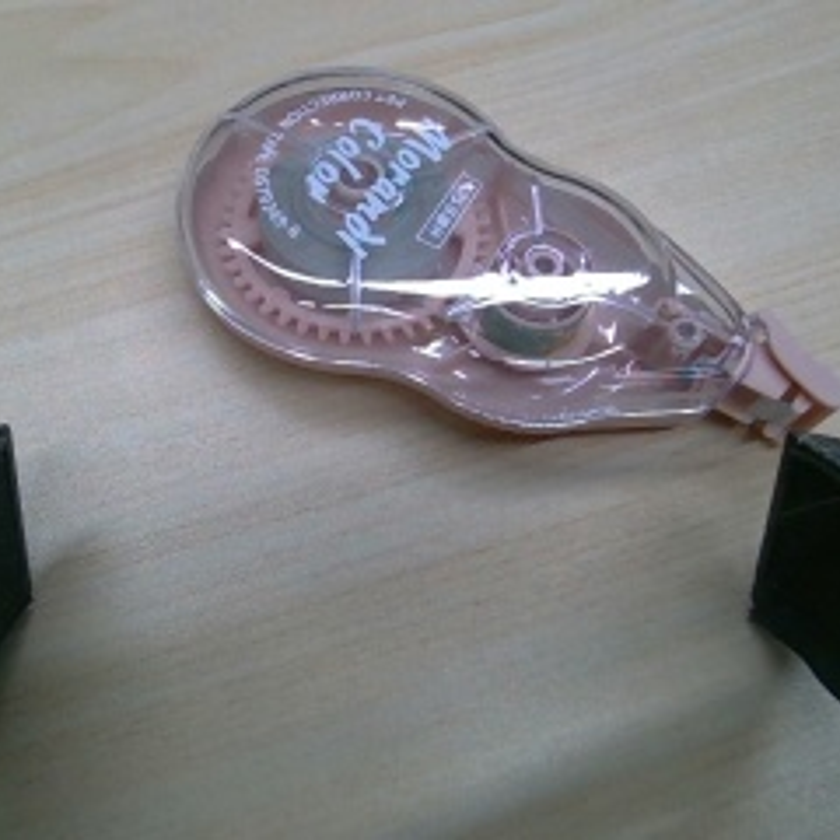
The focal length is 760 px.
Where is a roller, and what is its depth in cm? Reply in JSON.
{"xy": [456, 246], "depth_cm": 10.5}
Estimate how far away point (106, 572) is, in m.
0.101
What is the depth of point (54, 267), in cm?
12.2
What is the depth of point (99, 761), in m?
0.091
